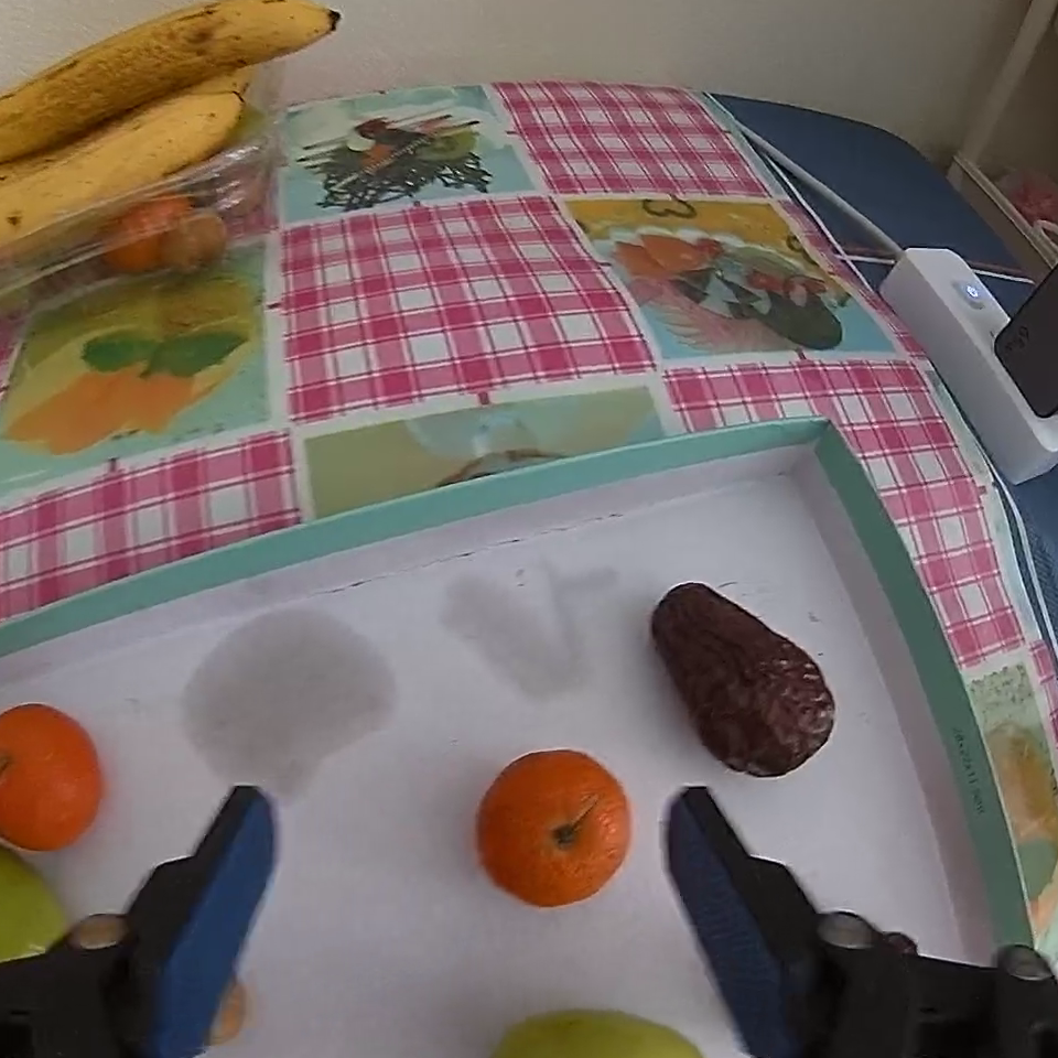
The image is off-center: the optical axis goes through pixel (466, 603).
(1) Give the position of the tangerine in the camera frame (x right, y forward, z up), in inches.
Solution: [0.7, 5.4, -1.7]
